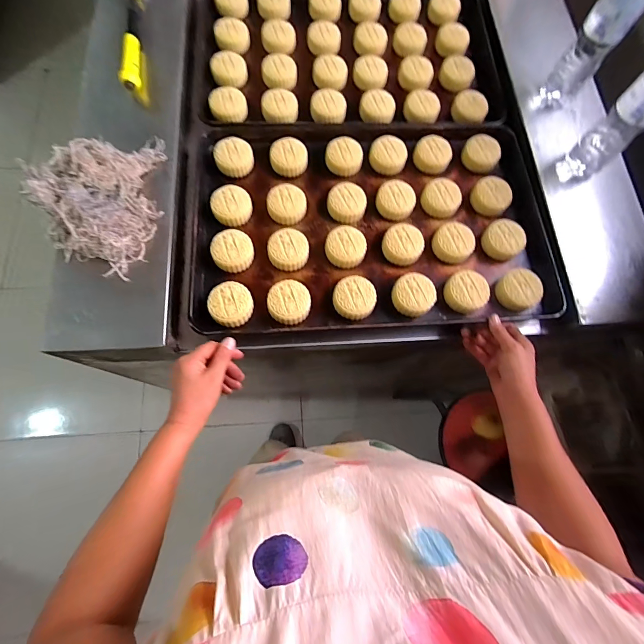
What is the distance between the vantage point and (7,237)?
4.994ft

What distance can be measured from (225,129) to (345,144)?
222 mm

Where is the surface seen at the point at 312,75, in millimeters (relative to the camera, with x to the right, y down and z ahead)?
(-18, -493, 709)

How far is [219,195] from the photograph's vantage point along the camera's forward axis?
1.976 ft

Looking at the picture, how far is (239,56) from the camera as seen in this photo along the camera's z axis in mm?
696

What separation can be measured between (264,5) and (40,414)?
1.615 m

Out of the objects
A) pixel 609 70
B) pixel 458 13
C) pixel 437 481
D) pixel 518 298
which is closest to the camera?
pixel 437 481

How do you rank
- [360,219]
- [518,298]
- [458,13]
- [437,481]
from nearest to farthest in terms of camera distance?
[437,481] < [518,298] < [360,219] < [458,13]

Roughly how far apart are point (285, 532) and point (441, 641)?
4.43 inches

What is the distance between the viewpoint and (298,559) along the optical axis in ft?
0.774

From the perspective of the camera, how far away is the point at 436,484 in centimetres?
29.3

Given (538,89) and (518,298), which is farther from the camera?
(538,89)

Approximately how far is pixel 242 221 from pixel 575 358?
0.976m

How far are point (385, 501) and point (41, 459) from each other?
1.695 m

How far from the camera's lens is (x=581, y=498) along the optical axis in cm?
40.7

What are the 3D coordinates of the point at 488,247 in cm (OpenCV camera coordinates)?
(28.6, -12.8, 60.9)

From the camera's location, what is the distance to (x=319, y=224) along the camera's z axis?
0.629m

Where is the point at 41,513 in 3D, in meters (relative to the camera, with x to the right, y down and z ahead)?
(-1.110, 0.758, 1.403)

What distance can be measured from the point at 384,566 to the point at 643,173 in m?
1.605

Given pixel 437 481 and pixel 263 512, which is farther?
pixel 437 481

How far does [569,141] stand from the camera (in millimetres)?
655

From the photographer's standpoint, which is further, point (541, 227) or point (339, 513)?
point (541, 227)

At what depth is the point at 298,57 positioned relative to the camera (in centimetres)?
72.9
